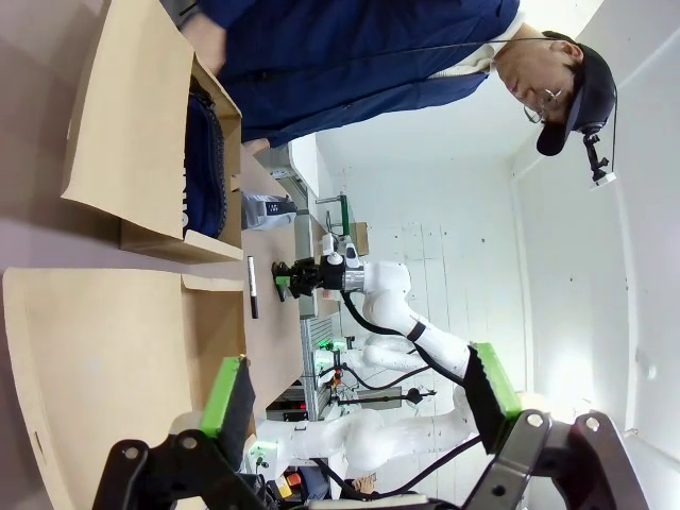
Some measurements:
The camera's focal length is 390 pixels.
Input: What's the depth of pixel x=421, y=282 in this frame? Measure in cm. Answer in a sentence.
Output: The z-distance from the camera to pixel x=421, y=282 is 354.0 cm.
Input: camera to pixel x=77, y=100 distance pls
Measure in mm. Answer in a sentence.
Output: The z-distance from the camera to pixel x=77, y=100 is 190 mm.
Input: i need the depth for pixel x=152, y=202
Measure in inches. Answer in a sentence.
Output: From the viewpoint of this photo, pixel x=152, y=202 is 12.4 in away.
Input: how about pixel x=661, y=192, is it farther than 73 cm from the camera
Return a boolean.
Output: True
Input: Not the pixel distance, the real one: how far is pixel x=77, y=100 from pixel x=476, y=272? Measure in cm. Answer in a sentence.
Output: The direct distance between pixel x=77, y=100 and pixel x=476, y=272 works out to 359.2 cm.
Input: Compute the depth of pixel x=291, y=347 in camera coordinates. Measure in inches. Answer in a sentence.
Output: The camera sees pixel x=291, y=347 at a depth of 43.4 in.
